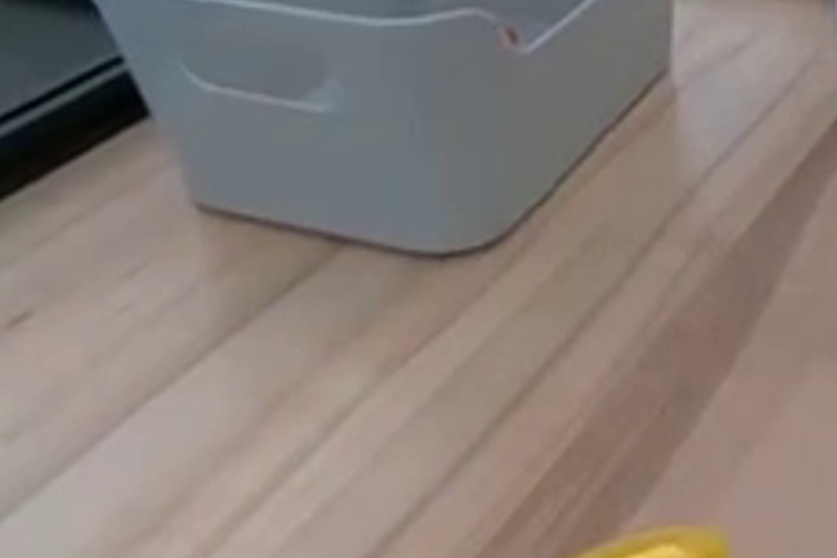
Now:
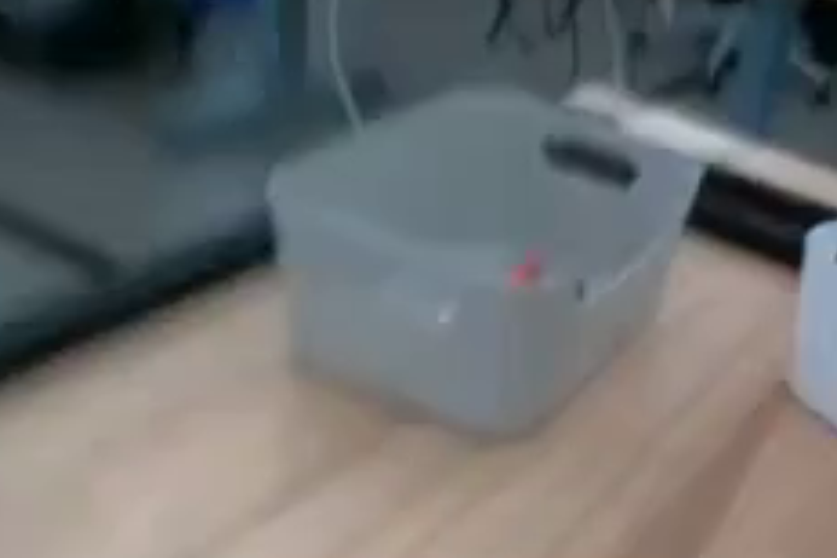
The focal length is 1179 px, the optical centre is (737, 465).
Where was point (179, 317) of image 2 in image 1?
[59, 174]
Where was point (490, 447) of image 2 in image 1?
[447, 266]
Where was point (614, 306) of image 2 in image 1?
[584, 51]
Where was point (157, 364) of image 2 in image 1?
[26, 234]
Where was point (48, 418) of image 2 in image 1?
out of view
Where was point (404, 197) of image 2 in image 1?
out of view
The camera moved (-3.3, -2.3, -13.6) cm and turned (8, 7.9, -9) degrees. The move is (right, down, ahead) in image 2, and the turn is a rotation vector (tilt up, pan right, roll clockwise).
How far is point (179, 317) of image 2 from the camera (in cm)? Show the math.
Match in image 1: (59, 174)
Lens distortion: small
Without the rotation = (59, 174) rotated by (-8, -7.9, 9) degrees = (-103, 204)
Parallax in x = -103 − 179 = -282 px
Pixels from centre = -103 − 737 = -840 px
Depth = (focal length × move right − pixels from centre × move ahead) / parallax = (1179 × (-3.3) − (-840) × (-13.6)) / (-282) = (-3890.7 − 11424) / (-282) = -15314.7 / (-282) = 54.3 cm
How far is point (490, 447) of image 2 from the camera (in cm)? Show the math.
Match in image 1: (447, 266)
Lens distortion: small
Without the rotation = (447, 266) rotated by (-8, -7.9, 9) degrees = (298, 370)
Parallax in x = 298 − 490 = -192 px
Pixels from centre = 298 − 737 = -439 px
Depth = (focal length × move right − pixels from centre × move ahead) / parallax = (1179 × (-3.3) − (-439) × (-13.6)) / (-192) = (-3890.7 − 5970.4) / (-192) = -9861.1 / (-192) = 51.4 cm
